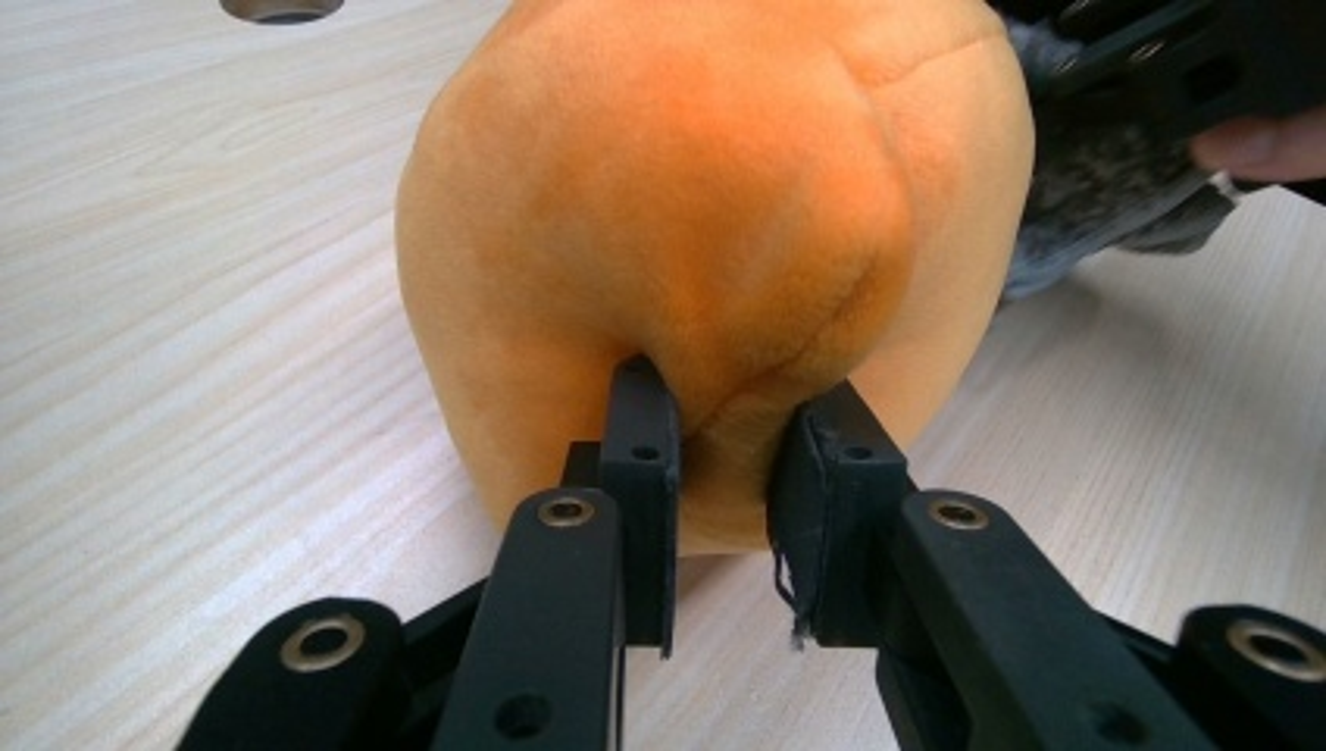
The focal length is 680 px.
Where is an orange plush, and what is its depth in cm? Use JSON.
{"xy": [714, 179], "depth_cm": 7.5}
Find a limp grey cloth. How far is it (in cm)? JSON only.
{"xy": [1121, 195], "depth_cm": 17.6}
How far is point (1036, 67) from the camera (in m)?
0.165
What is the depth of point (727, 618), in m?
0.151
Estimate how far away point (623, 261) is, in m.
0.082
